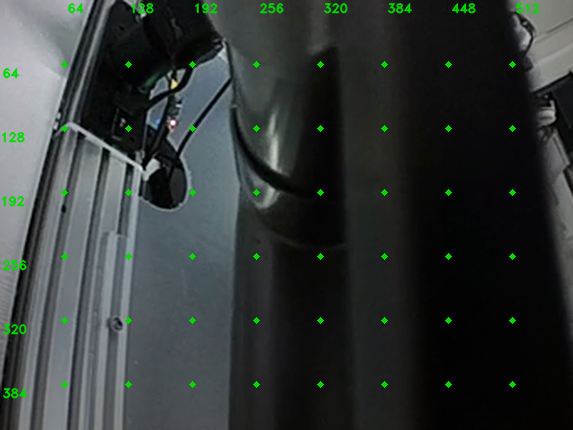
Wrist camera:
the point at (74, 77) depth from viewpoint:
53.2 centimeters
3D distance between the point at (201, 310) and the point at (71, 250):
15.2 centimeters
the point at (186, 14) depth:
48.6 centimeters
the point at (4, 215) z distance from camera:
41.2 centimeters
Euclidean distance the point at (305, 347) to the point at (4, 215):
40.2 centimeters
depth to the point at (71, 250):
44.4 centimeters
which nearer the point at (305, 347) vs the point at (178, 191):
the point at (305, 347)
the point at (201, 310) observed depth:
54.7 centimeters
